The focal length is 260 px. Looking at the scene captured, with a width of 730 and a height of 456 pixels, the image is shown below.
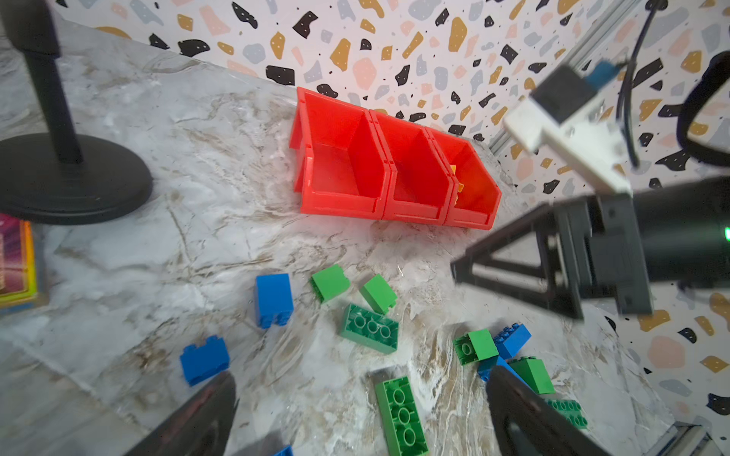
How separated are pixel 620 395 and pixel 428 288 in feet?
1.274

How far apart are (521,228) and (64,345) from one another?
343 millimetres

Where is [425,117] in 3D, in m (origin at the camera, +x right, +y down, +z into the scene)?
(0.175, -0.312, 0.687)

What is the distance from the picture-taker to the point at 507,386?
0.081 metres

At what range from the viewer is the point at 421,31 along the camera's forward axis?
520 mm

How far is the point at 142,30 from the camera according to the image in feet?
1.354

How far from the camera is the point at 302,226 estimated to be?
0.346 meters

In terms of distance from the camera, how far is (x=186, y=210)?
29.2 cm

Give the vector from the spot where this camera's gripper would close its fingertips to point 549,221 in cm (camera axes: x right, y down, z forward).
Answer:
(11.3, -6.2, 5.8)

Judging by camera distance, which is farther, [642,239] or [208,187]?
[208,187]

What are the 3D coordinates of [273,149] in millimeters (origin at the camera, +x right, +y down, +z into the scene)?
(-136, -134, 399)

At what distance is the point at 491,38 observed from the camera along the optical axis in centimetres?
56.7

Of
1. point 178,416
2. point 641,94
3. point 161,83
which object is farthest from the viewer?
point 641,94

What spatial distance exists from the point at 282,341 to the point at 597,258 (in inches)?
10.13

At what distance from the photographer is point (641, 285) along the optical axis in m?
0.132

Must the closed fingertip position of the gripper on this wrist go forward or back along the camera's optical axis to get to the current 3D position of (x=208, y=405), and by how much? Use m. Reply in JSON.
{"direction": "back", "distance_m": 0.017}

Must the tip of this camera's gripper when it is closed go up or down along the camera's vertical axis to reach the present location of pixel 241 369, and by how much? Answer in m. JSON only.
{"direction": "down", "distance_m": 0.059}

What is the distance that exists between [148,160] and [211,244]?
0.130 meters

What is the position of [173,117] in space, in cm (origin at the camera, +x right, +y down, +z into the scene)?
(-25.8, -16.0, 35.3)

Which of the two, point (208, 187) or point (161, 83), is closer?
point (208, 187)

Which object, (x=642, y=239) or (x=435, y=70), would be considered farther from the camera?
(x=435, y=70)

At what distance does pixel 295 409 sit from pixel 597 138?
12.08 inches

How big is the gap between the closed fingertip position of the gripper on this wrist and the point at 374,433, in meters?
0.202

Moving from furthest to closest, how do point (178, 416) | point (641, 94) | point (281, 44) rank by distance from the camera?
1. point (641, 94)
2. point (281, 44)
3. point (178, 416)

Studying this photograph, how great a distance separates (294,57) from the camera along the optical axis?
0.498 m

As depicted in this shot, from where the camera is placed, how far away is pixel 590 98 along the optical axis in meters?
0.158

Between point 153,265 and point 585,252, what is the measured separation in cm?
34.5
